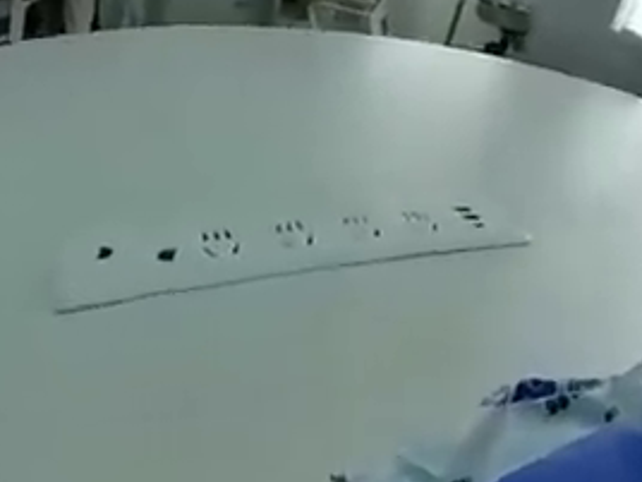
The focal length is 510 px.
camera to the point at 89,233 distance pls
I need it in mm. About 261 mm.
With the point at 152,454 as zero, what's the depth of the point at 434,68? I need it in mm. About 544 mm.
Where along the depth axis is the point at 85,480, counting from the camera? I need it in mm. About 147 mm.
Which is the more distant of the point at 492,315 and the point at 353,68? The point at 353,68.
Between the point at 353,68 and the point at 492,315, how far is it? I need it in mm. About 446 mm.
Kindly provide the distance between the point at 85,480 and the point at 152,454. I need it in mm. About 27 mm.
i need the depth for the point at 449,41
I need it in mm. About 2872 mm.
